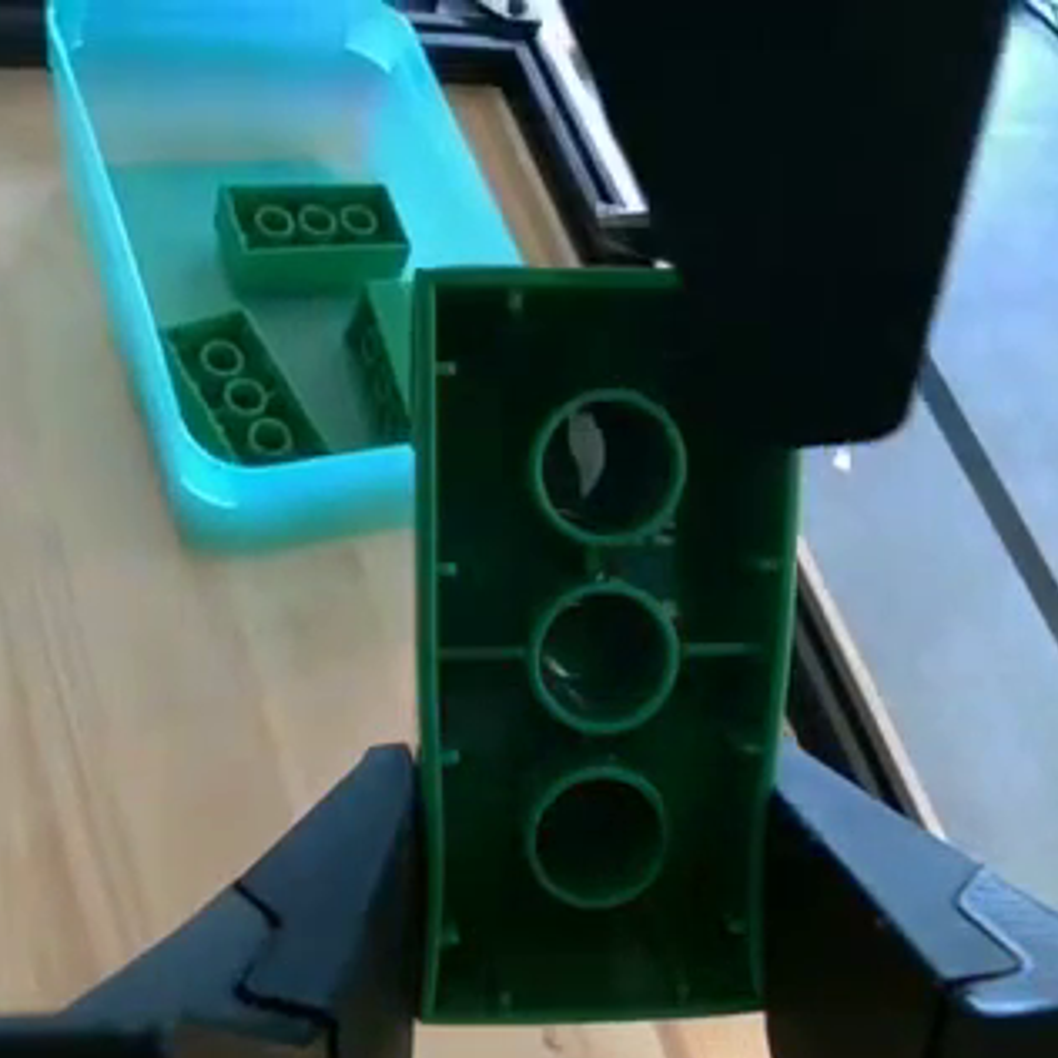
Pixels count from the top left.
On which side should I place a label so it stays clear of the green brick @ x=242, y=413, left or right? Right
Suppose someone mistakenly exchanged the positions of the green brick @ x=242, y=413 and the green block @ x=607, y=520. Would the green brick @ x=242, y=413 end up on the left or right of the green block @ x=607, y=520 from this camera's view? Right
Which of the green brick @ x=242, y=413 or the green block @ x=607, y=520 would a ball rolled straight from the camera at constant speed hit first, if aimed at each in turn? The green block
